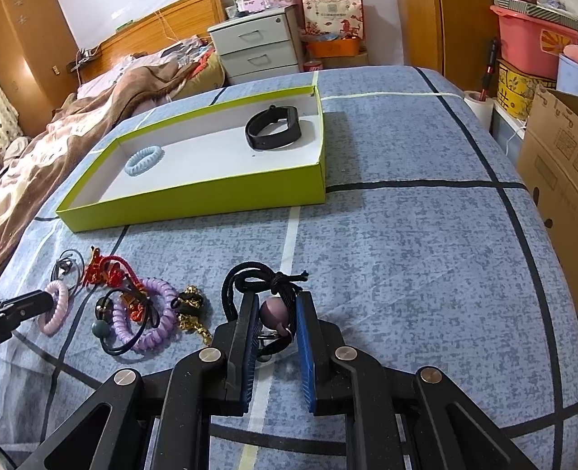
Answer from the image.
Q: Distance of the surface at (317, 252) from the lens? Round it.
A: 16 centimeters
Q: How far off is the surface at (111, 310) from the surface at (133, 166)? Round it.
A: 21 centimeters
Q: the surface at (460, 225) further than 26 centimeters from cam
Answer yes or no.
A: No
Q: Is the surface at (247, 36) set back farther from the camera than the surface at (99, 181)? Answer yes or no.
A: Yes
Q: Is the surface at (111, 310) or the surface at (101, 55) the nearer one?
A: The surface at (111, 310)
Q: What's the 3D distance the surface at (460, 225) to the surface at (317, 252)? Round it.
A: 9 centimeters
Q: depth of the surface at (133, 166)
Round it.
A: 30 centimeters
